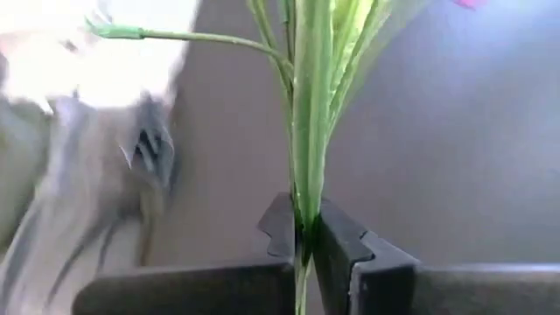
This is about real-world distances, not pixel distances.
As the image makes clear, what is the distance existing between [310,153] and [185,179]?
0.182m

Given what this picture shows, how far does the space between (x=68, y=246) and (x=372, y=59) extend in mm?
303

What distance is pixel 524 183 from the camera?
0.577ft

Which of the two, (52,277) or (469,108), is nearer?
(469,108)

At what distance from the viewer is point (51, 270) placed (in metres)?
0.234

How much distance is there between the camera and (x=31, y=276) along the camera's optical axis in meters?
0.234

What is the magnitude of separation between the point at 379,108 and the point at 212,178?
0.483 feet

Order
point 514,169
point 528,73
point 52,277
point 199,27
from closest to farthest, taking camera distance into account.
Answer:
1. point 514,169
2. point 528,73
3. point 52,277
4. point 199,27

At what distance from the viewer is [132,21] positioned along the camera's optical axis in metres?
0.371

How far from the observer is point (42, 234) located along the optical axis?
0.789ft

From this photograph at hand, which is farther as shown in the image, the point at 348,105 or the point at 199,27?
the point at 199,27

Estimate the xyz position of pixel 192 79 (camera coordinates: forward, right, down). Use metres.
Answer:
(0.294, -0.098, -0.083)

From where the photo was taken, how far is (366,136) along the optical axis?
0.216 metres

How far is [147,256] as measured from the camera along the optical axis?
0.227m

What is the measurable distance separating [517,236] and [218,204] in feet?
0.659

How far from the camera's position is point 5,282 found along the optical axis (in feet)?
0.754

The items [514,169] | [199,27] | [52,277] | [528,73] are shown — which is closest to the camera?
[514,169]

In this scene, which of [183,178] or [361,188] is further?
[183,178]

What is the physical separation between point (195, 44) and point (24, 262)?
0.258 metres

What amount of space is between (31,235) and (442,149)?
338 millimetres

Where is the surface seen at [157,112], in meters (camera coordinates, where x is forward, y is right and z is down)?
(0.276, -0.125, -0.045)

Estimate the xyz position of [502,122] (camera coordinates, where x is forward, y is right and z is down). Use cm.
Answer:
(19.3, 14.9, -2.5)

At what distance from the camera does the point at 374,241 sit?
68 mm
